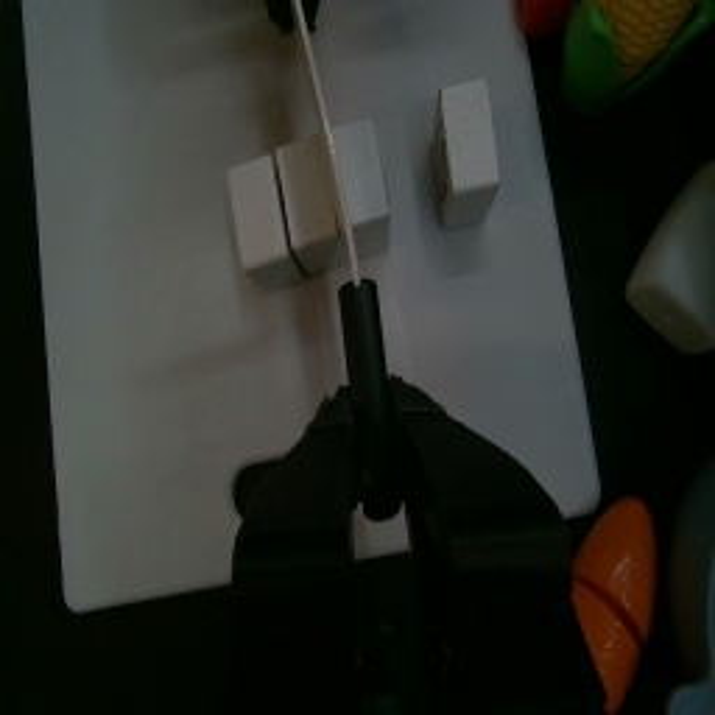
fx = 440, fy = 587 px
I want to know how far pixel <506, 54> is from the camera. Pixel <506, 54> sits about 23.5 cm away.
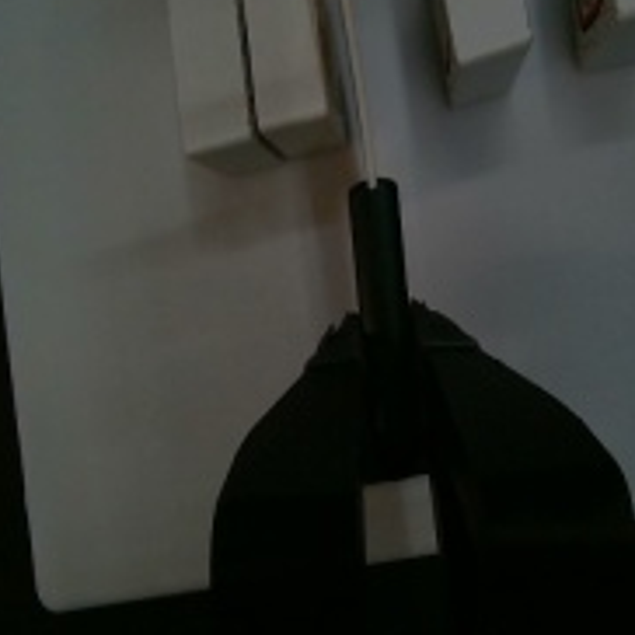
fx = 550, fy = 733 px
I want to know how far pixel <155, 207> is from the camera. Pixel <155, 207> sits about 21.0 cm away.
